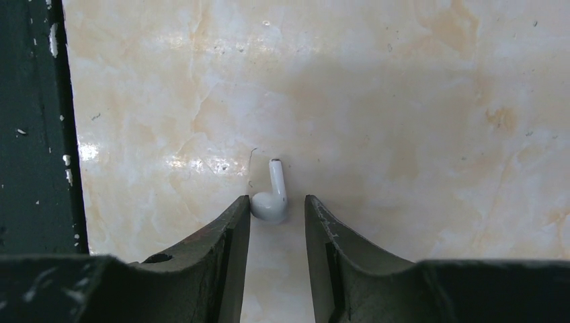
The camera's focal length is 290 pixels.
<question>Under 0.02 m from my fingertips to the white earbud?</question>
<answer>yes</answer>
